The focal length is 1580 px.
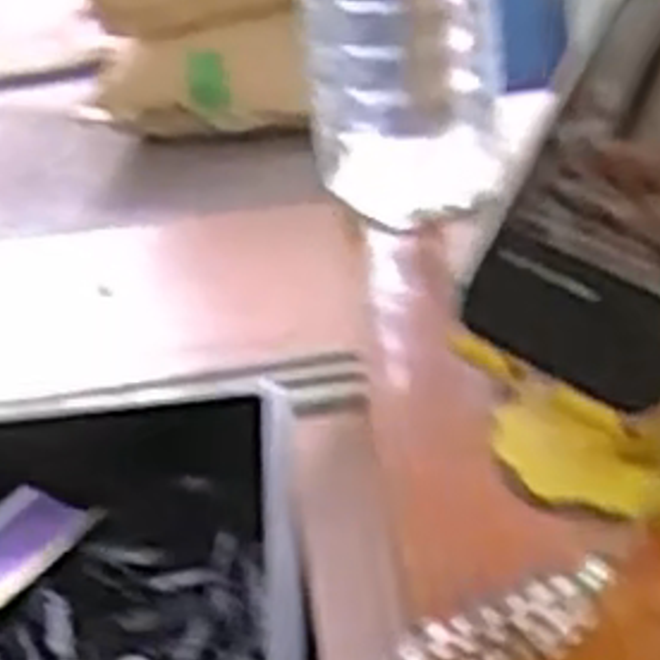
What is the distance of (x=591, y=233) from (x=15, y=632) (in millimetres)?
599

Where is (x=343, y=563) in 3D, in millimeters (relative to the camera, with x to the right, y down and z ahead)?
(13, 225, 1527)

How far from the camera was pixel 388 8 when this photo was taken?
53.9cm

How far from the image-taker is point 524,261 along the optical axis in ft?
1.414

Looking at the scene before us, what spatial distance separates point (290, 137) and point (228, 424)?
1038 mm

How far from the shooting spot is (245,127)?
2.039m

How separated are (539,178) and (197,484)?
0.610m

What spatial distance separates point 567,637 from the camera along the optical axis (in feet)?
1.282

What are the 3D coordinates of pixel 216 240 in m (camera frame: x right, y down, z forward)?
(-0.136, -0.108, 1.895)

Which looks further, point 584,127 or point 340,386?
point 340,386

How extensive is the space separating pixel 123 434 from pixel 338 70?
513 millimetres

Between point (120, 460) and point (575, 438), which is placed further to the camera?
point (120, 460)

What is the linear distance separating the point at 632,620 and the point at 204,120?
171.4cm

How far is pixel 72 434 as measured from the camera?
1.032m

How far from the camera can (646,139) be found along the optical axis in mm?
427

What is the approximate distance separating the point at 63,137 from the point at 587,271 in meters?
1.759

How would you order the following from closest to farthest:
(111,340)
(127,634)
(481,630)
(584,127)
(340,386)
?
1. (481,630)
2. (584,127)
3. (127,634)
4. (340,386)
5. (111,340)

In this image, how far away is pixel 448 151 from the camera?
1.883ft

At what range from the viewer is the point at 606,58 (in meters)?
0.441

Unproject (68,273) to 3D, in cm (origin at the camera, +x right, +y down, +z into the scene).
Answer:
(-30.8, -6.6, 185.8)

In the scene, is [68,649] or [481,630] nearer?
[481,630]

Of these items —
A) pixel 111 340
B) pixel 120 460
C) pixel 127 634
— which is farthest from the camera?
pixel 111 340

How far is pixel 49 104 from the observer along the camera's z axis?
2.260 m
